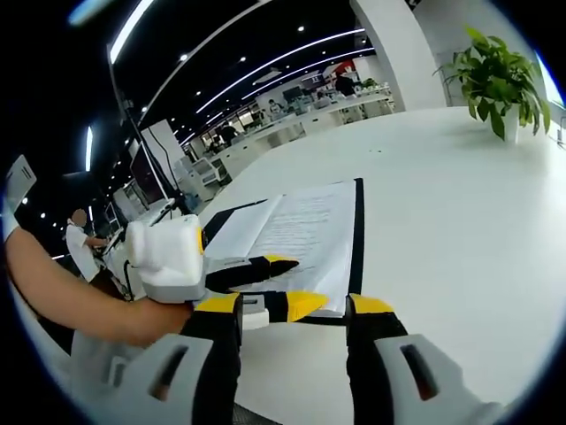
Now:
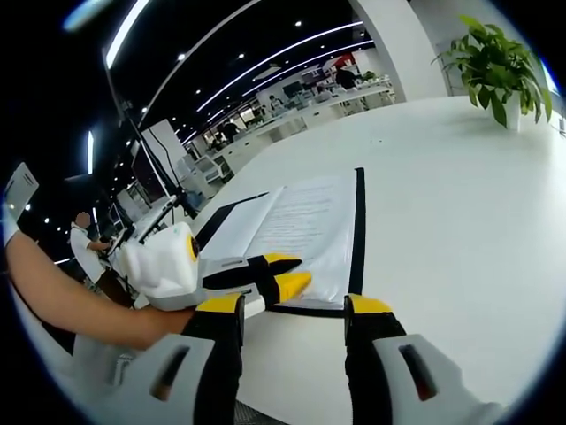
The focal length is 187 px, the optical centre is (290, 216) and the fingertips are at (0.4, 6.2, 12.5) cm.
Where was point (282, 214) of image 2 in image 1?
[282, 223]
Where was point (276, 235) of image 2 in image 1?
[276, 244]
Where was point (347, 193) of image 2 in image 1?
[346, 203]
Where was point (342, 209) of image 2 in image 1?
[342, 219]
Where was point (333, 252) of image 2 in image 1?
[334, 262]
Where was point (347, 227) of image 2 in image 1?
[346, 237]
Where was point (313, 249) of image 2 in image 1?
[313, 258]
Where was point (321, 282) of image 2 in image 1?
[322, 291]
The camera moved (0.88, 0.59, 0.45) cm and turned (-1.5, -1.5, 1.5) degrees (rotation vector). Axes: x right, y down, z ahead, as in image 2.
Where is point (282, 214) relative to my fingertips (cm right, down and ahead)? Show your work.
In image 1: (282, 223)
Lens distortion: small
Corrected for the turn = (282, 223) rotated by (1.5, 1.5, -1.5) degrees = (287, 218)
Shift in x = 287 - 282 = 5 px, too small to triangulate
Depth ≈ 36.2 cm
Right of the camera = (x - centre x) · depth / focal length = (282 - 290) · 36.2 / 187 = -1.5 cm
Down from the camera = (y - centre y) · depth / focal length = (214 - 216) · 36.2 / 187 = -0.4 cm
From the fingertips = (right, down, depth) - fingertips = (-1.5, -0.4, 36.2) - (0.4, 6.2, 12.5) = (-1.9, -6.6, 23.7) cm
Between the fingers? no
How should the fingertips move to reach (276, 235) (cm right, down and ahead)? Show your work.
In image 1: (276, 244)
Lens distortion: small
Corrected for the turn = (276, 244) rotated by (1.5, 1.5, -1.5) degrees = (282, 239)
Shift in x = 282 - 276 = 6 px, too small to triangulate
Depth ≈ 31.7 cm
Right of the camera = (x - centre x) · depth / focal length = (276 - 290) · 31.7 / 187 = -2.4 cm
Down from the camera = (y - centre y) · depth / focal length = (235 - 216) · 31.7 / 187 = 3.2 cm
From the fingertips = (right, down, depth) - fingertips = (-2.4, 3.2, 31.7) - (0.4, 6.2, 12.5) = (-2.8, -3.0, 19.2) cm
Between the fingers? no
